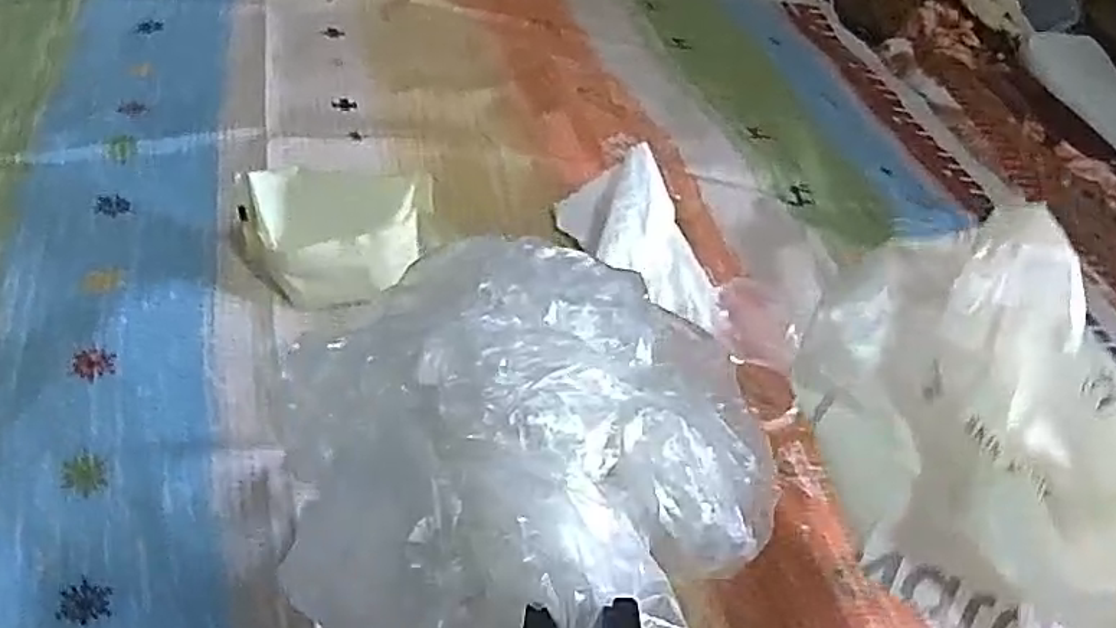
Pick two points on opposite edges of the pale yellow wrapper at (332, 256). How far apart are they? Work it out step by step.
Actual span ≈ 6.6 cm
Edge pixels: (331, 305), (335, 171)
Span in the image = √((335 − 331)² + (305 − 171)²) = 134 px
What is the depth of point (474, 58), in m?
0.625
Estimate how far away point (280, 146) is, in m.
0.493
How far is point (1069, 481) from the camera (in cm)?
17.5
